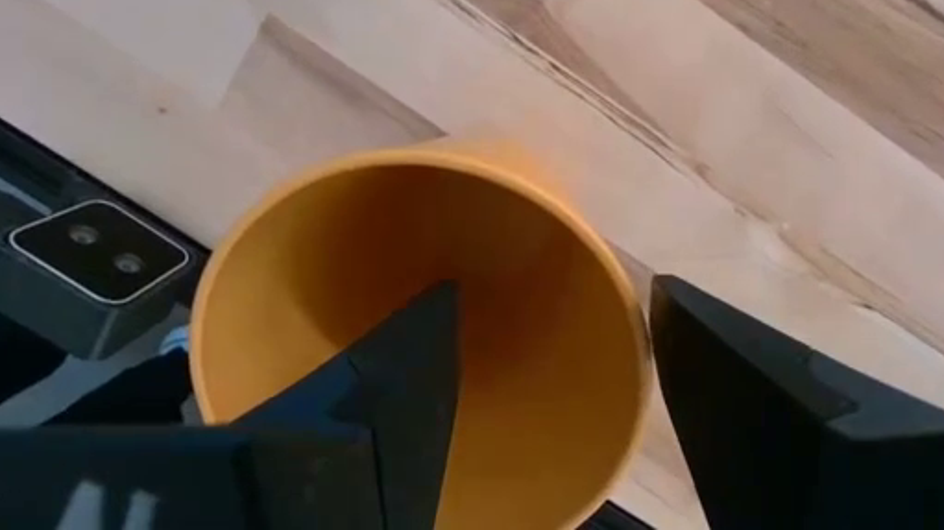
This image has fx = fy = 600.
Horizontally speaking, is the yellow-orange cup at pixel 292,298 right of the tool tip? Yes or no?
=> no
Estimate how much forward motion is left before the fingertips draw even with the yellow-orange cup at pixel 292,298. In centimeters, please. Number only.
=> 3.0
